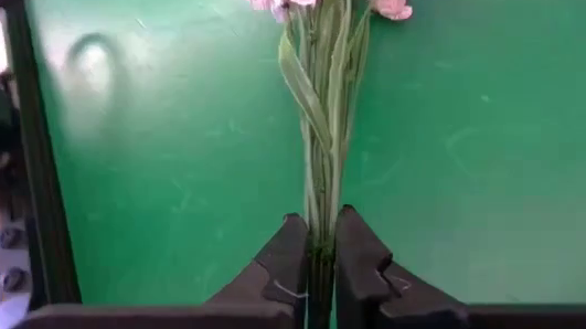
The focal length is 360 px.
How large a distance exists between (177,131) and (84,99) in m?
0.07

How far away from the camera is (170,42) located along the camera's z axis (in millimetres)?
221

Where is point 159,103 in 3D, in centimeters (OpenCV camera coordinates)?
(-7.7, -3.5, 20.3)

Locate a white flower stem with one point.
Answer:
(322, 131)

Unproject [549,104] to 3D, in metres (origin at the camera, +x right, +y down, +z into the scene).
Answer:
(0.113, -0.027, 0.161)

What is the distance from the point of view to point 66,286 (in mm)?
163

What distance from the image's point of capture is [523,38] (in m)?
0.18

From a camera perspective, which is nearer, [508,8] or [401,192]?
[401,192]

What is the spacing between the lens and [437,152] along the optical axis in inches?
6.37

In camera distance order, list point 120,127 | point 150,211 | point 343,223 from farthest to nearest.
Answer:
1. point 120,127
2. point 150,211
3. point 343,223

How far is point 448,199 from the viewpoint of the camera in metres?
0.15

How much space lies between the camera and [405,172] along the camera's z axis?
0.16m

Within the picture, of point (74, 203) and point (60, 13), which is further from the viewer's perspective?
point (60, 13)

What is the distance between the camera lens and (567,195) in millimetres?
145

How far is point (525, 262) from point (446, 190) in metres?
0.04

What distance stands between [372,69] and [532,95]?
2.87 inches

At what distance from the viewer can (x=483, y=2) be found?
7.45 inches

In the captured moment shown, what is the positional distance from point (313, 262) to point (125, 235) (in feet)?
0.40
